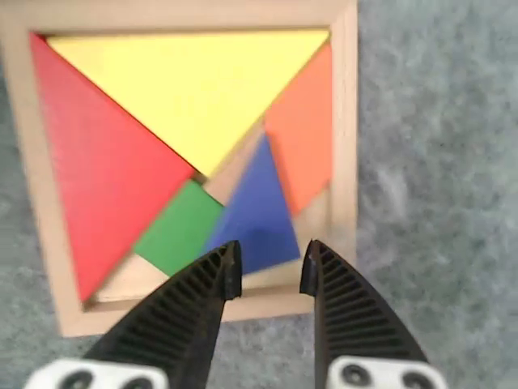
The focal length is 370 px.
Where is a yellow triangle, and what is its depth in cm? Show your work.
Pixel: (195, 90)
Edges: (188, 33), (192, 165)
Span in pixels = √((192 - 188)² + (165 - 33)²) = 132 px
Actual span ≈ 4.8 cm
Distance from the camera = focal length · actual span / span in pixels = 370 · 4.8 / 132 = 13.5 cm
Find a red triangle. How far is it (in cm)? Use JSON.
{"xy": [90, 170], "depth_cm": 13.7}
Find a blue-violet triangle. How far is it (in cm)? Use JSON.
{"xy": [255, 220], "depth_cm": 14.7}
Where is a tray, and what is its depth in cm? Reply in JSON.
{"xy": [347, 146], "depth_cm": 14.8}
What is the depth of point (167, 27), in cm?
13.1
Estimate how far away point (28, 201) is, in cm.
14.8
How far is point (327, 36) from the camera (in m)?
0.138
